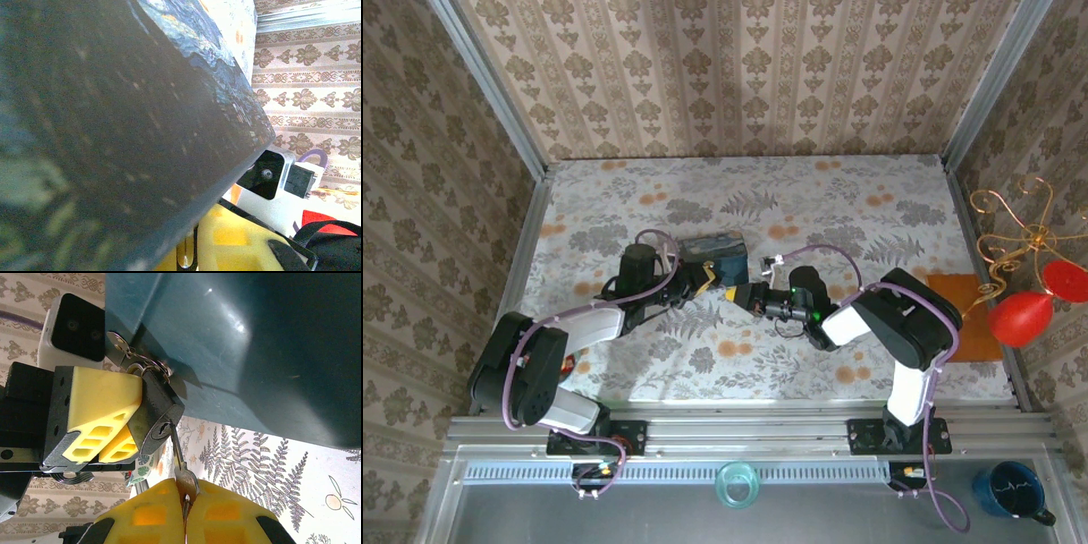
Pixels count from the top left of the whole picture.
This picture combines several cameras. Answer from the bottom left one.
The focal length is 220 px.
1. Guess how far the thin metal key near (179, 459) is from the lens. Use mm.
91 mm
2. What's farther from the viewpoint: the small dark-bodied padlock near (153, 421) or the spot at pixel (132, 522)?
the small dark-bodied padlock near (153, 421)
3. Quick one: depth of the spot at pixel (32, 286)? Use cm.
53.7 cm
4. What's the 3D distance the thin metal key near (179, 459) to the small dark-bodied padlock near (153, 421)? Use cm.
2.1 cm
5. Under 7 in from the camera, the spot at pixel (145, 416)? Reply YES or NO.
YES
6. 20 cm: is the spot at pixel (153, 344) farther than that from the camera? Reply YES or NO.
NO
